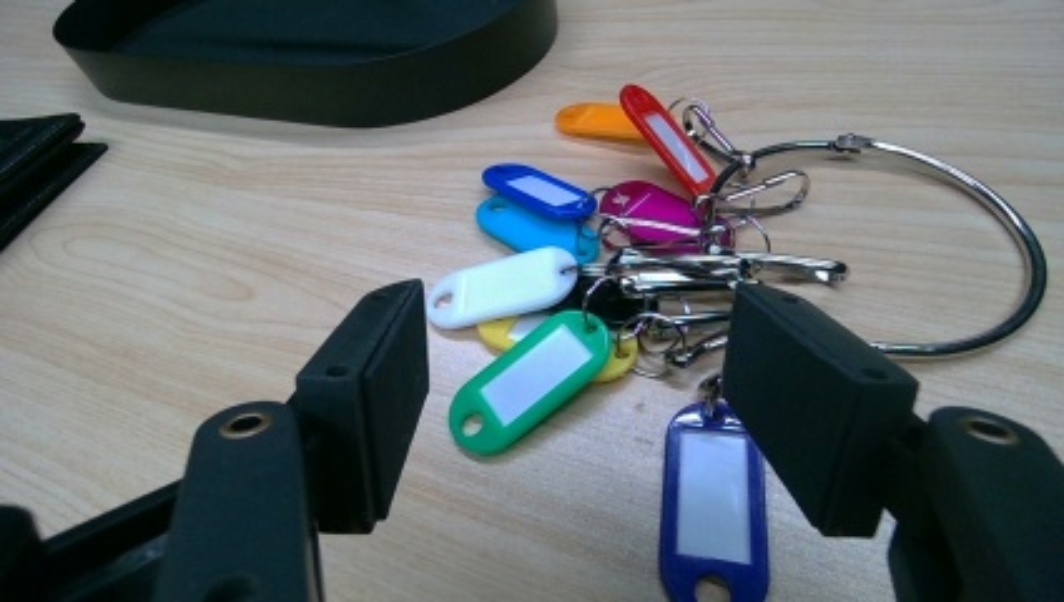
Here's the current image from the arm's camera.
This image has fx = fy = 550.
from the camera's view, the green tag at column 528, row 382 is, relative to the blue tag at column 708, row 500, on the left.
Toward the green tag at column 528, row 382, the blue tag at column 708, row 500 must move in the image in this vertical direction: up.
